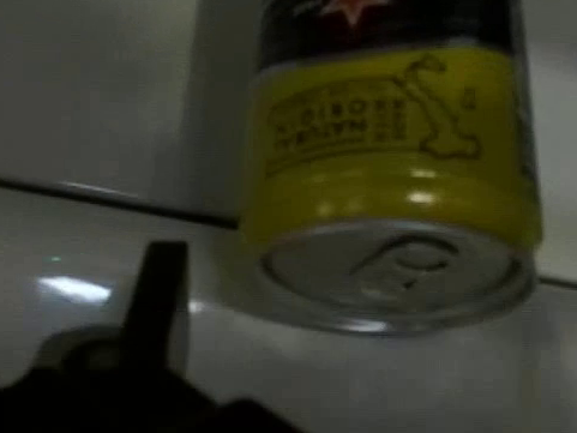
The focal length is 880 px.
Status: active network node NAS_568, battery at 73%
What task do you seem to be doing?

Possibly reaching for a drink can

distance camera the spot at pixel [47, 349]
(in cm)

18.2

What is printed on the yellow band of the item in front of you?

It has dark upside-down lettering, including the word NATURAL, next to an outline drawing that looks like a map.

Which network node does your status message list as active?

NAS_568

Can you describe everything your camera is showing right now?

A yellow and black drink can is upside down in the view, with its silver pull-tab end facing the bottom of the image. Behind it is a pale, glossy surface crossed by a dark line, with a few bright reflections. A dark shape, probably part of the gripper, sticks up at the lower left, and the picture is dim and blurry.

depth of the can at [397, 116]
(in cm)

15.8

